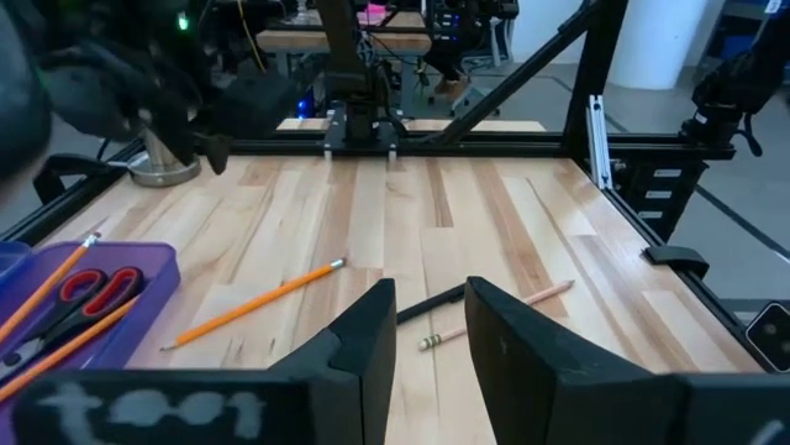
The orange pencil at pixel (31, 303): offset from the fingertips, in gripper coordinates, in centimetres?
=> 33.6 centimetres to the left, then 12.8 centimetres down, then 20.9 centimetres forward.
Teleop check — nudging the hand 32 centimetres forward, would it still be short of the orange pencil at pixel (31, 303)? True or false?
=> False.
